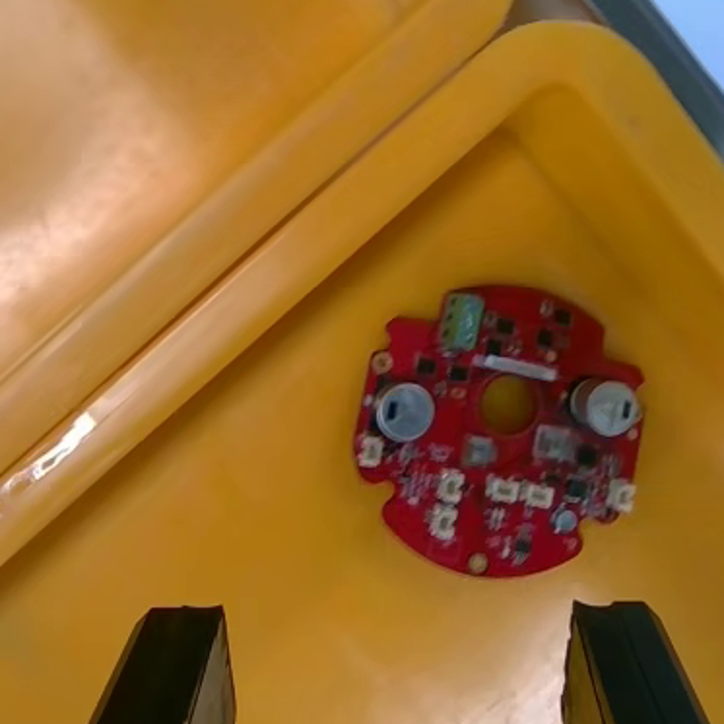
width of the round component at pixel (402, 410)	1.7 cm
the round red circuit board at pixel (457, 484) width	9.0 cm
